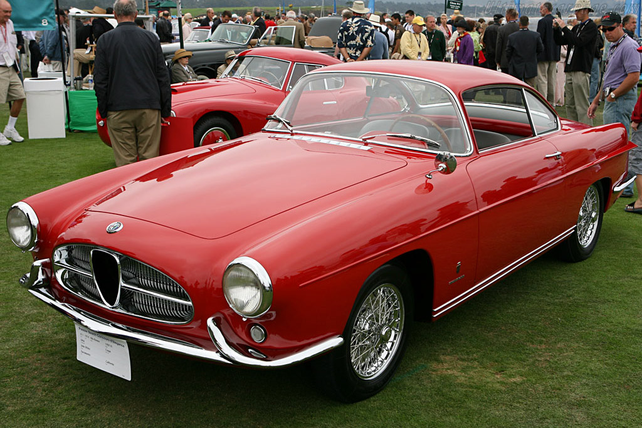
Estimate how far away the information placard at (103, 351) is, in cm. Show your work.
Edge pixels: (75, 323), (130, 380)
True size: about 37.0 cm
Size in the image = sqrt((130 - 75)^2 + (380 - 323)^2) = 79 px
Focal length: about 630 px
Depth = focal length * true size / size in the image = 630 * 37.0 / 79 = 295.1 cm
